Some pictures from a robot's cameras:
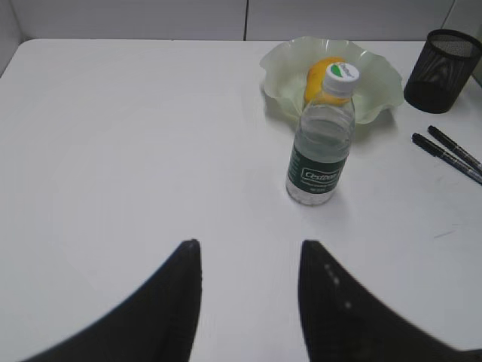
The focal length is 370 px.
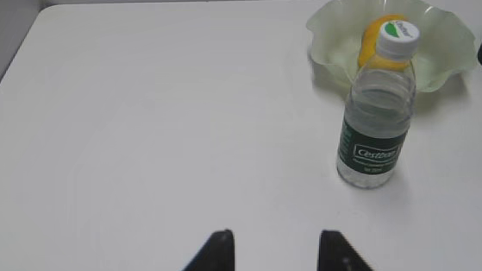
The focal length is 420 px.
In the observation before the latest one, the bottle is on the right.
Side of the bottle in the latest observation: right.
